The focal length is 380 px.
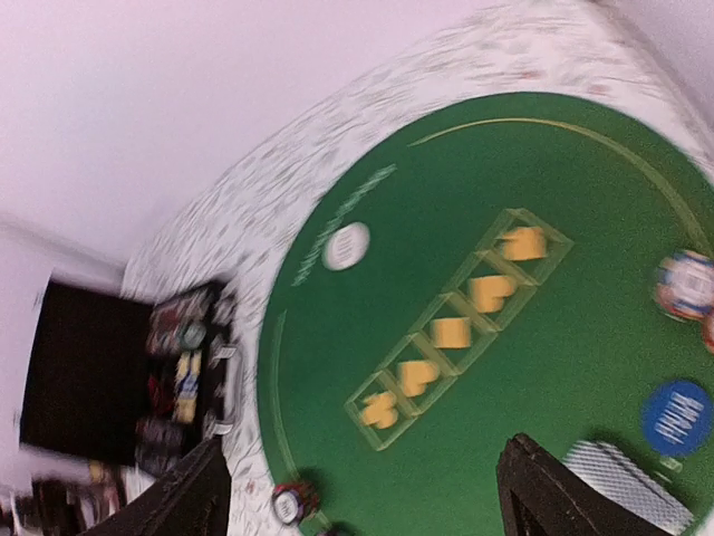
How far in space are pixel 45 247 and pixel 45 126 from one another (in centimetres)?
41.6

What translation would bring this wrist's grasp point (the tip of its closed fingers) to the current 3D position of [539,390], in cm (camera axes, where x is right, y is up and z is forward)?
(12.4, -3.4, 14.1)

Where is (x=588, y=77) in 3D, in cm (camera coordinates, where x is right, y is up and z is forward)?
(21.5, 17.6, 28.1)

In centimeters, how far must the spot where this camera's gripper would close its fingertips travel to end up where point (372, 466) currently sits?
22.9

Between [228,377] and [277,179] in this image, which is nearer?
[228,377]

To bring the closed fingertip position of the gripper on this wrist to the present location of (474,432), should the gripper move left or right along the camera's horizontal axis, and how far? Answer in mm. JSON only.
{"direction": "right", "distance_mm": 83}

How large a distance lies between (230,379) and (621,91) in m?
0.530

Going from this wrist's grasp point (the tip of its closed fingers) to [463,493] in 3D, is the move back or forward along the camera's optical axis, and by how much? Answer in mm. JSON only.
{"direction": "forward", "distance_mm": 145}

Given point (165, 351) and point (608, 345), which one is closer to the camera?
point (608, 345)

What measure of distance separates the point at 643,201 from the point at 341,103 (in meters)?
0.409

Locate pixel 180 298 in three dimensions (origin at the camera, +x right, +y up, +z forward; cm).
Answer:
(-26.4, -4.8, 51.9)

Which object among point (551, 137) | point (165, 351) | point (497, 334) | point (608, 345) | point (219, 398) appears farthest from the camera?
point (165, 351)

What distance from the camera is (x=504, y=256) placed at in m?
0.285

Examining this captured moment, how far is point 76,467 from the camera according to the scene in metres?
0.634

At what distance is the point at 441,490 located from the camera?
0.249 m

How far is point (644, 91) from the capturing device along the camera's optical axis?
241 mm

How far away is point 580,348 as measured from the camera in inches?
8.89

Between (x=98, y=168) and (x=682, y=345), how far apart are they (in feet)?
2.846

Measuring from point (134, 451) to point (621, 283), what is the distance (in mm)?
667

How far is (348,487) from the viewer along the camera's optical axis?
0.297 m

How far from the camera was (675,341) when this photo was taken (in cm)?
18.4

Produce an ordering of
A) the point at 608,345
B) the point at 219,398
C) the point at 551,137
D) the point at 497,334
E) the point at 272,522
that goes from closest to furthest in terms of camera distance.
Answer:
the point at 608,345 → the point at 497,334 → the point at 551,137 → the point at 272,522 → the point at 219,398

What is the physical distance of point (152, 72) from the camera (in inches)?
17.85

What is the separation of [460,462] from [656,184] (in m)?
0.255

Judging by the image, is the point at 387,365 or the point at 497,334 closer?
the point at 497,334

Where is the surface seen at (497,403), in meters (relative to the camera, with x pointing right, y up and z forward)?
(0.099, -0.099, 0.249)

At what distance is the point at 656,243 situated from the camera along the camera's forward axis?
0.211m
